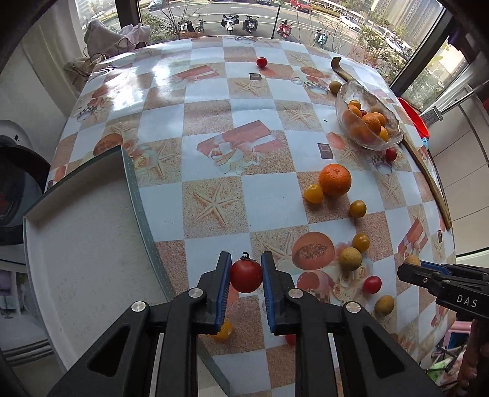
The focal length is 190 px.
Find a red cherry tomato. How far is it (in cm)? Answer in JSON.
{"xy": [246, 275], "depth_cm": 10.4}
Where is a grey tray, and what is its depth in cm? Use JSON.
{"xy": [92, 244], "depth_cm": 16.1}
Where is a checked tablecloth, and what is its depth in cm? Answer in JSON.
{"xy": [214, 122], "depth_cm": 22.7}
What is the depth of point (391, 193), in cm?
22.9
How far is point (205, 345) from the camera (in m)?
0.152
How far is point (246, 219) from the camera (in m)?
0.195
